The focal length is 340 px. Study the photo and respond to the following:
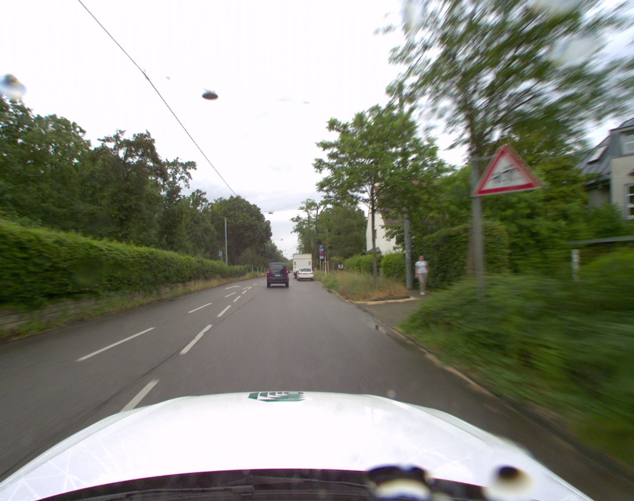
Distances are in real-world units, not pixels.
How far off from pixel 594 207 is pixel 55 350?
958 inches

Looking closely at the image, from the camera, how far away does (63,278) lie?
9.19 metres

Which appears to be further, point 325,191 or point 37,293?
point 325,191

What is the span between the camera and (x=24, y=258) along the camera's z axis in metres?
7.68

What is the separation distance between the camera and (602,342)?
3403 millimetres

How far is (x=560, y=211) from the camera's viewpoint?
18.3 metres

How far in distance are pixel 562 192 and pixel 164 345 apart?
20.1 metres

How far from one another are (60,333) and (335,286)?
51.3ft

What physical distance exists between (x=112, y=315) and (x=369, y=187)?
11.4 m

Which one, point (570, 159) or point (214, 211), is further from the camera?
point (214, 211)

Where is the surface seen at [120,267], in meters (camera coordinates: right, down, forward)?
(-7.97, 0.66, 12.57)

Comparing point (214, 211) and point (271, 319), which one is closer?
point (271, 319)

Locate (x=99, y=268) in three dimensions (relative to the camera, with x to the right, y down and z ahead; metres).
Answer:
(-7.79, 0.63, 11.05)

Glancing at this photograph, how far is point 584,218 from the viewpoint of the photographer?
1911 centimetres

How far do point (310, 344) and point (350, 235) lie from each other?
53.3 m

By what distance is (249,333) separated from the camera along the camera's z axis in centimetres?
744

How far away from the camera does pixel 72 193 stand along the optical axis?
21784 mm

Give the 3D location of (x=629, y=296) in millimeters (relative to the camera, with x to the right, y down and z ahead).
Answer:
(3376, 511, 4212)

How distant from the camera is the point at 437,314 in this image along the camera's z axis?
266 inches

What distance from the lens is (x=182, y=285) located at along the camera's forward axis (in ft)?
67.8

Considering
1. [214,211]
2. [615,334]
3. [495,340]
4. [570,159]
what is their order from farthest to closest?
[214,211] > [570,159] > [495,340] > [615,334]

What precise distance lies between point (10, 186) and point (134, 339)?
1596 cm

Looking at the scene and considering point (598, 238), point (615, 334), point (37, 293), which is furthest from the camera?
point (598, 238)
